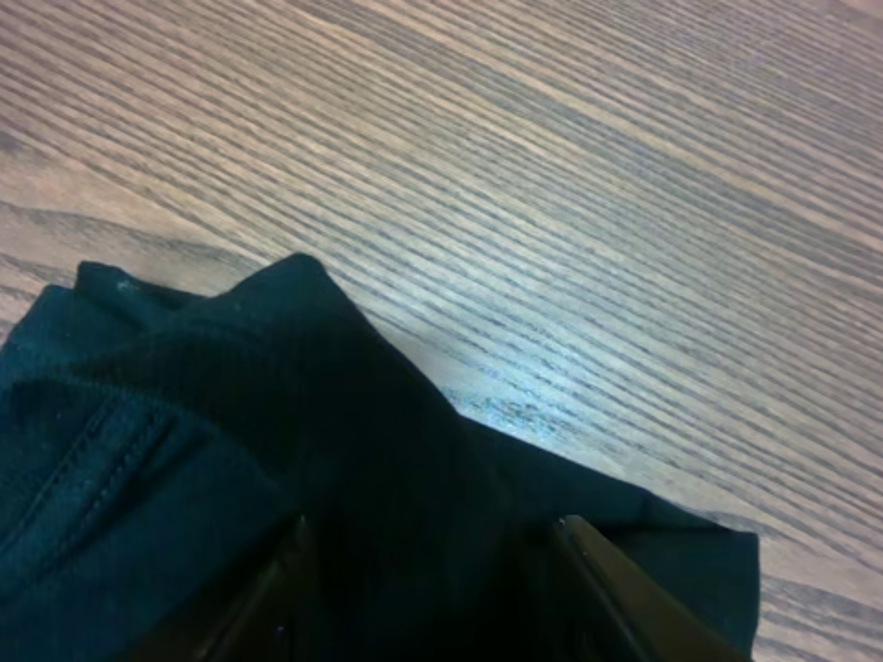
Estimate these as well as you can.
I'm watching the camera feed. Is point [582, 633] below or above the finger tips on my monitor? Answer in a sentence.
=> In the image, point [582, 633] is below the finger tips.
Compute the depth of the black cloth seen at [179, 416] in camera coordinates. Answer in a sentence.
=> From the lens, the black cloth is about 9.6 centimetres away.
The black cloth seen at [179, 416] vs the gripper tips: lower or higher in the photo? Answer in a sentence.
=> In the photo, the black cloth seen at [179, 416] appears higher than the gripper tips.
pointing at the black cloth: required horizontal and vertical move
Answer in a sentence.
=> Before approaching the black cloth, the arm must first move 4.0 centimetres left and 1.8 centimetres up.
